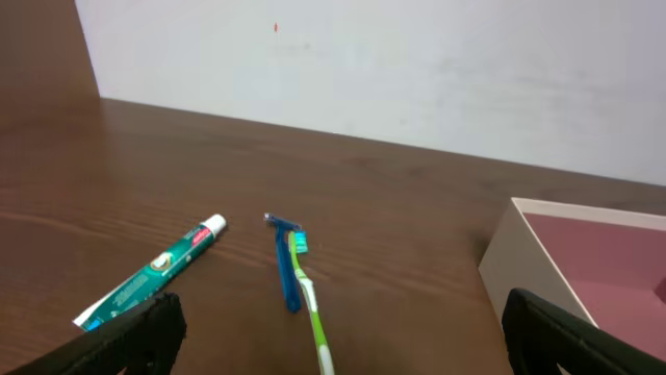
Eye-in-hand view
Prompt: Assuming x increases rightward, does the teal toothpaste tube have a larger x-coordinate than the image's centre pixel?
Response: no

Prompt: With pixel x growing to the right, is the teal toothpaste tube's x-coordinate larger or smaller than the gripper's in the camera image?
Response: smaller

Prompt: Moving the white cap at column 215, row 223 which way, right or left, would make it less off-centre in the picture?
Response: right

